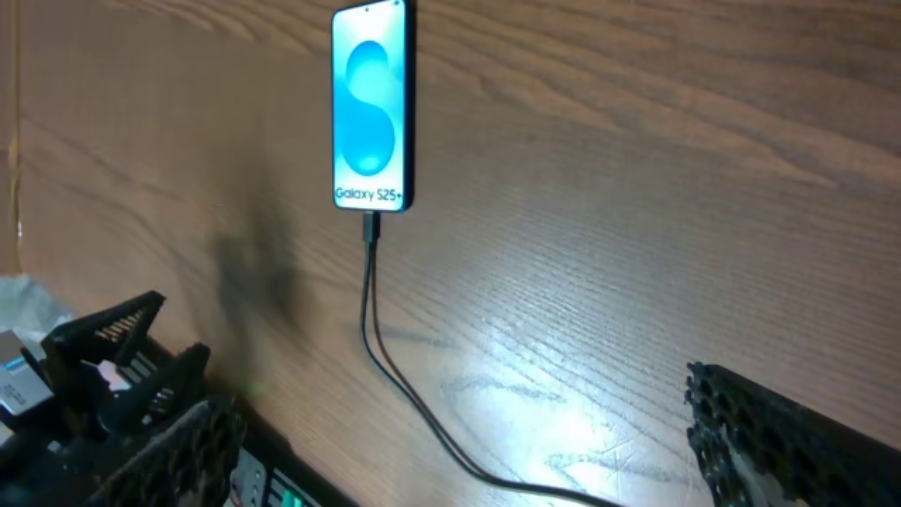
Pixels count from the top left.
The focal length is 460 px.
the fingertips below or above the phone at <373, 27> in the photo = below
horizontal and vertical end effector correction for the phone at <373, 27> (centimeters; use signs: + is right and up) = -6, 8
